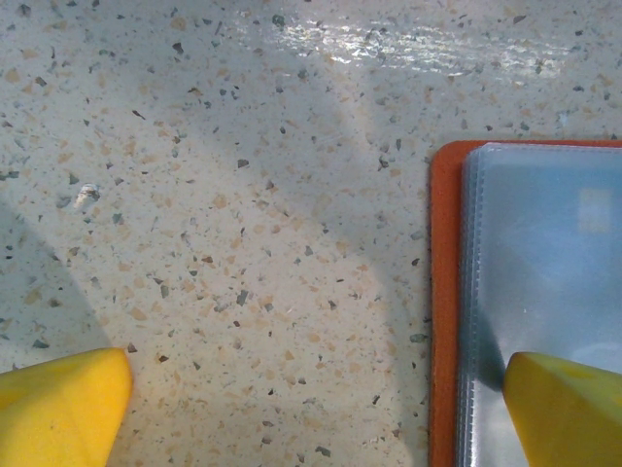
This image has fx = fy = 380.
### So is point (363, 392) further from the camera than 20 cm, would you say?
no

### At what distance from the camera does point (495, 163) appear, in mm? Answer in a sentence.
Looking through the camera, point (495, 163) is about 99 mm away.

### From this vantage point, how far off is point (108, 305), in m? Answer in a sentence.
Along the camera's viewing axis, point (108, 305) is 0.097 m out.

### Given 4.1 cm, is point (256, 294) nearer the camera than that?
no

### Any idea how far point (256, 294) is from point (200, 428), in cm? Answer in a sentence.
The straight-line distance between point (256, 294) and point (200, 428) is 3.7 cm.

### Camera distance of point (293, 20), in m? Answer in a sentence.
From the lens, point (293, 20) is about 0.102 m away.

